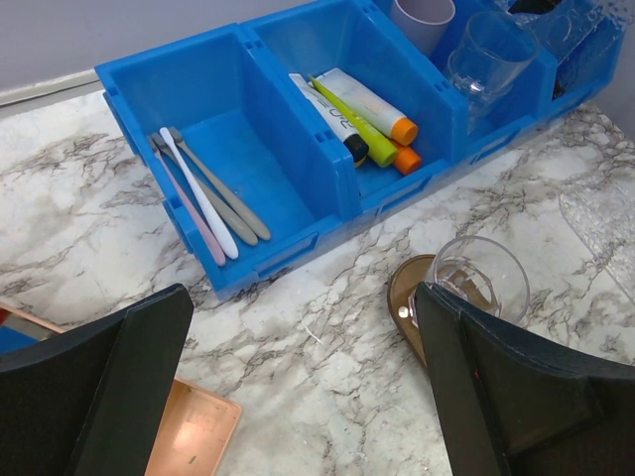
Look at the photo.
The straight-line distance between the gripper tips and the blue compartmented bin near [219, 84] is thirty-eight centimetres.
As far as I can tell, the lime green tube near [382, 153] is forty-six centimetres from the camera.
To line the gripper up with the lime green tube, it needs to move eight centimetres to the right.
